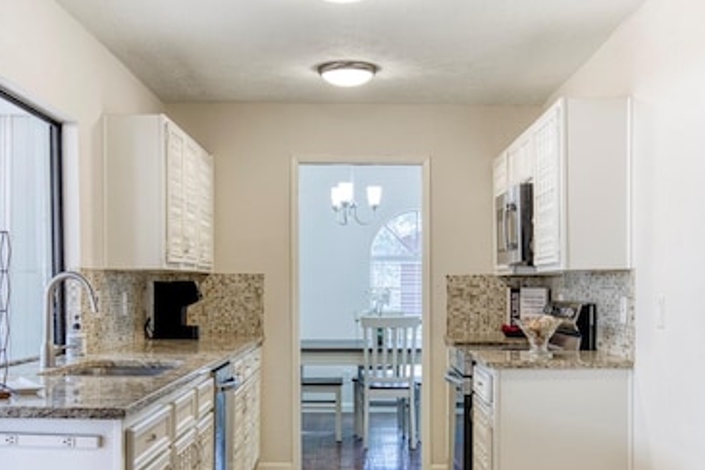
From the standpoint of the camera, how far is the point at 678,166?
9.53ft

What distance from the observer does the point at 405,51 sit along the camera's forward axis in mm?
3987

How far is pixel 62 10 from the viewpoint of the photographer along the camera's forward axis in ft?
11.0

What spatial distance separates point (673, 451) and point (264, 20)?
252cm

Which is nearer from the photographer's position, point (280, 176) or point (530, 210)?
point (530, 210)

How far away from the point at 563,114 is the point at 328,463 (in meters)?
3.01

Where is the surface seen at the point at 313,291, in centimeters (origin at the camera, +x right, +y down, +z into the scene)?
(-41, 59, 780)

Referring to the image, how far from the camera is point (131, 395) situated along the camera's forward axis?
7.17ft

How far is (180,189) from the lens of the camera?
4100 mm

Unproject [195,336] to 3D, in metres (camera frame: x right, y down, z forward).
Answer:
(-0.98, 0.63, 4.68)

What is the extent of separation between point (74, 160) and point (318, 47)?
1.33 meters

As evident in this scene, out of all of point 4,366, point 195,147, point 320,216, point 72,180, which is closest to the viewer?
point 4,366

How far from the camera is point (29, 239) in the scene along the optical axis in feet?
10.9

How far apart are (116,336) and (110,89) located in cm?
130

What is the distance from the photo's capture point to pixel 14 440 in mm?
1998

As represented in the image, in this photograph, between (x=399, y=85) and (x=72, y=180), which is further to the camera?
(x=399, y=85)

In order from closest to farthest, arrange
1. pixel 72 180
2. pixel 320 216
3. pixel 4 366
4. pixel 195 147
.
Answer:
pixel 4 366, pixel 72 180, pixel 195 147, pixel 320 216

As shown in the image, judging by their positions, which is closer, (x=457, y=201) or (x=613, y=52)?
(x=613, y=52)

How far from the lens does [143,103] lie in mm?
4595

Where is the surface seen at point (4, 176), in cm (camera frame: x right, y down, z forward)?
(-140, -23, 307)

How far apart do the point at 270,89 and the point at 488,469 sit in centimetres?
264

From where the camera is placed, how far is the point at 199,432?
9.90 ft

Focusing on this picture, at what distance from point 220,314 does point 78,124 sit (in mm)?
1840
